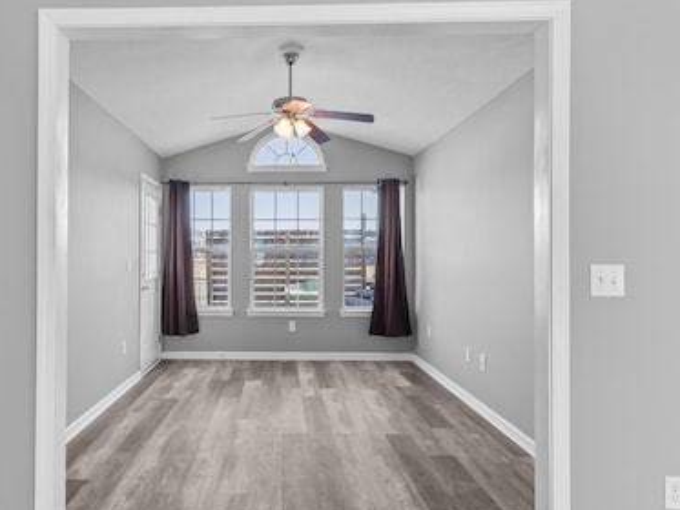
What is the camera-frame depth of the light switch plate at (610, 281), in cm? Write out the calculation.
Edge pixels: (589, 281), (625, 281)
Actual span parallel to the image plane ≈ 12.8 cm
Span in pixels = 625 - 589 = 36 px
Focal length ≈ 580 px
Distance = focal length · actual span / span in pixels = 580 · 12.8 / 36 = 206.2 cm
